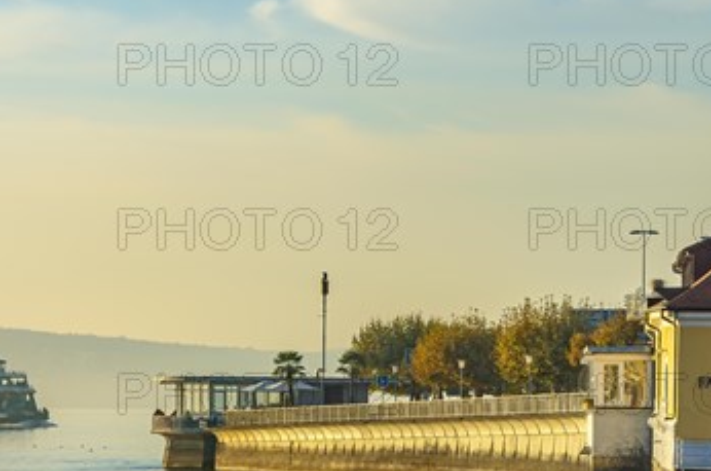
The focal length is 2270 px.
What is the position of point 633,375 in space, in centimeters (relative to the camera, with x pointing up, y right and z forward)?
(-456, 908, 7427)

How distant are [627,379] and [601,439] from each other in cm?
432

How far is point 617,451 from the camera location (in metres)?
70.1

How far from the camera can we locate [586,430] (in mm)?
77392

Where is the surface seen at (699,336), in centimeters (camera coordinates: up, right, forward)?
(-254, 868, 5748)

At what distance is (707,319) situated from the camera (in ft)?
188

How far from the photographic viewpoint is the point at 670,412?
2328 inches

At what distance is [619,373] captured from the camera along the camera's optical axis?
244 feet

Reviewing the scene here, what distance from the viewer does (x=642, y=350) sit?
7322 centimetres

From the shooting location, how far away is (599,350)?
2951 inches

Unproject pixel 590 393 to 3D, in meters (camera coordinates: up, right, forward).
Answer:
(-5.32, 7.90, 76.42)

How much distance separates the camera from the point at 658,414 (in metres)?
64.6

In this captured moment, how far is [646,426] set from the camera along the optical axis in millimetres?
69672
